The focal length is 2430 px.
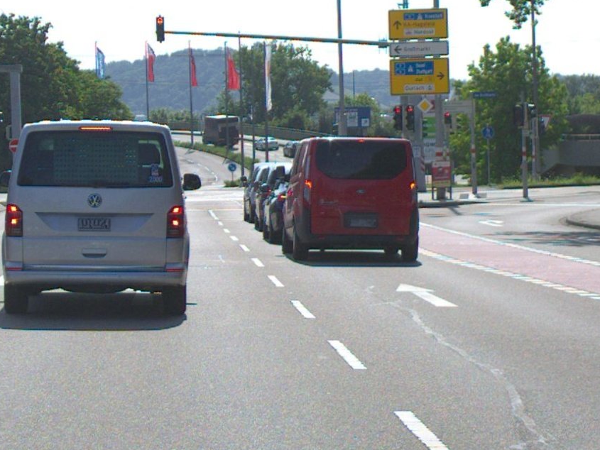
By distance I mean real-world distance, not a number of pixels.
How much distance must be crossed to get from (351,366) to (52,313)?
6383 millimetres

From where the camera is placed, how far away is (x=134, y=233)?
2334cm

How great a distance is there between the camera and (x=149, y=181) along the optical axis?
76.9 ft

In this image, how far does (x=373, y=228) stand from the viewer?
38.2 meters

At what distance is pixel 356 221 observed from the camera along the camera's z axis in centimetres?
3821

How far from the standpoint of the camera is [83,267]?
2332 cm

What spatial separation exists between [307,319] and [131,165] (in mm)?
2255

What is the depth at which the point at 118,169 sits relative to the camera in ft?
76.9

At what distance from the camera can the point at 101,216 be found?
23.4 meters

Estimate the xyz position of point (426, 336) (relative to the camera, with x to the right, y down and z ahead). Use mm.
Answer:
(1097, 963, 21293)

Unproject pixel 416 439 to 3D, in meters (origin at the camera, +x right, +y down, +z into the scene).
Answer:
(0.64, 1.17, 13.46)

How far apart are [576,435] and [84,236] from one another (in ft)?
33.5

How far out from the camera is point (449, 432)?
1381 centimetres

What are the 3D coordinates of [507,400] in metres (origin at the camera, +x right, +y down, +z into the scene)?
(1.33, 1.12, 15.79)

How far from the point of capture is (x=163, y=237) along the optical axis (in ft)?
76.7
